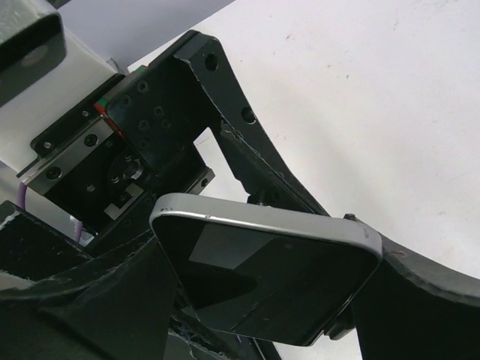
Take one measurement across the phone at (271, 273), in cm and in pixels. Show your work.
Real size ~ 6.5 cm
Opposite edges: (168, 257), (359, 288)
Apparent size = sqrt((359 - 168)**2 + (288 - 257)**2) = 193 px
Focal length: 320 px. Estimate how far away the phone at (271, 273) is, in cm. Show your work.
Distance = focal length * real size / apparent size = 320 * 6.5 / 193 = 10.8 cm
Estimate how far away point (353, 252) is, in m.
0.096
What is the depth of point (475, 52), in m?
0.430
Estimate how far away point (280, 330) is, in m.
0.132
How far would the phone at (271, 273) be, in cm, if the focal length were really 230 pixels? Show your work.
Distance = focal length * real size / apparent size = 230 * 6.5 / 193 = 7.7 cm
